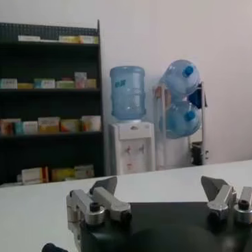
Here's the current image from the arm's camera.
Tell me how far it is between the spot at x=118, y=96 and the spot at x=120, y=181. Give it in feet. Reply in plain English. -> Straight-line distance, the spot at x=118, y=96 to the spot at x=120, y=181: 3.6ft.
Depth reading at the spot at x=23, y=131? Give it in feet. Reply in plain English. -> The estimated depth of the spot at x=23, y=131 from the camera is 5.8ft.
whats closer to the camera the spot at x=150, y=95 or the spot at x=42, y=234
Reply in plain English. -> Between the spot at x=150, y=95 and the spot at x=42, y=234, the one that comes first in depth is the spot at x=42, y=234.
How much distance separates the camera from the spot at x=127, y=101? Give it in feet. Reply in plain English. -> The image puts the spot at x=127, y=101 at a depth of 5.5ft.
